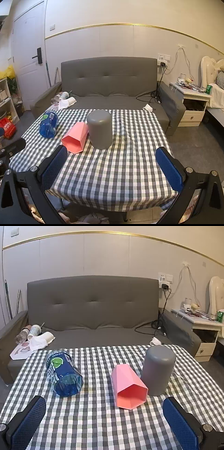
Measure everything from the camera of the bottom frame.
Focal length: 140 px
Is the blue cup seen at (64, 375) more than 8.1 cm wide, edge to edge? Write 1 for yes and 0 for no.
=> 0
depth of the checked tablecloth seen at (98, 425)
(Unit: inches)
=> 9.8 in
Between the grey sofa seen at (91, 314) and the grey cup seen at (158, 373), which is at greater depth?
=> the grey sofa
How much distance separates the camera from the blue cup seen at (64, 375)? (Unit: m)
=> 0.278 m
